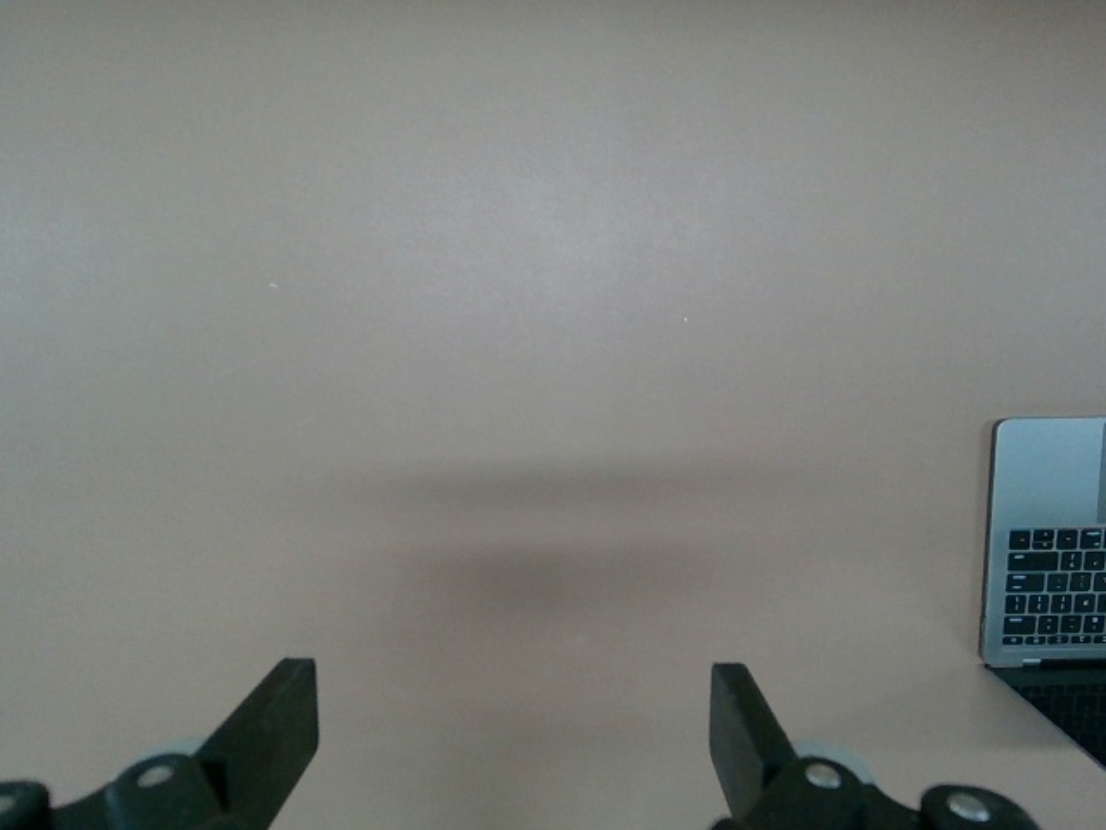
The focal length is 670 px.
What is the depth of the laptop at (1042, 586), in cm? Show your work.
Actual span ≈ 22.8 cm
Edge pixels: (1042, 419), (1042, 713)
Span in the image = 713 - 419 = 294 px
Distance from the camera = focal length × actual span / span in the image = 670 × 22.8 / 294 = 52.0 cm
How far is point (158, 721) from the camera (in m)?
0.583
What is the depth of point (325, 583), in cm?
56.4
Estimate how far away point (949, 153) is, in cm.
51.2
